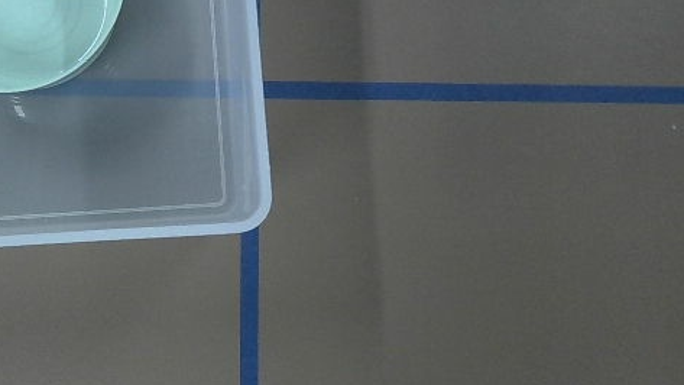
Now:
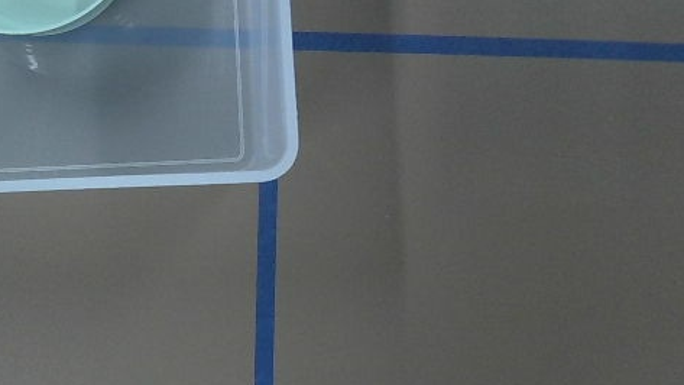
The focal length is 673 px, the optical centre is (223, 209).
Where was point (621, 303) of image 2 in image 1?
[589, 334]
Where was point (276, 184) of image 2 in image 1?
[257, 230]
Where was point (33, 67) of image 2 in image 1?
[23, 117]
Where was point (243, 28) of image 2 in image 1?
[223, 79]
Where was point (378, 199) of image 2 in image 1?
[354, 239]
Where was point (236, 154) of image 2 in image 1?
[218, 198]
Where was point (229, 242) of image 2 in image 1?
[212, 283]
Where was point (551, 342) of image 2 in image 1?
[524, 373]
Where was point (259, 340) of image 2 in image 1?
[243, 378]
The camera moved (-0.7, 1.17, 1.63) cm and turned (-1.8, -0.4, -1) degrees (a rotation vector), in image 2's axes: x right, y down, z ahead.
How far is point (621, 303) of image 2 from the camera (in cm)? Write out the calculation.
Same point in image 1: (589, 334)
Lens distortion: small
Corrected for the turn = (589, 334) rotated by (1.8, 0.4, 1) degrees = (591, 319)
Parallax in x = 591 − 621 = -30 px
Pixels from centre = 591 − 223 = 368 px
Depth = (focal length × move right − pixels from centre × move ahead) ÷ parallax = (673 × (-0.7) − 368 × 1.63) ÷ (-30) = (-471.1 − 599.84) ÷ (-30) = -1070.94 ÷ (-30) = 35.7 cm
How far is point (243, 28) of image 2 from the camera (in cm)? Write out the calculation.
Same point in image 1: (223, 79)
Lens distortion: small
Corrected for the turn = (223, 79) rotated by (1.8, 0.4, 1) degrees = (230, 57)
Parallax in y = 57 − 28 = 29 px
Pixels from centre = 57 − 209 = -152 px
Depth = (focal length × move down − pixels from centre × move ahead) ÷ parallax = (673 × 1.17 − (-152) × 1.63) ÷ 29 = (787.41 − (-247.76)) ÷ 29 = 1035.17 ÷ 29 = 35.7 cm
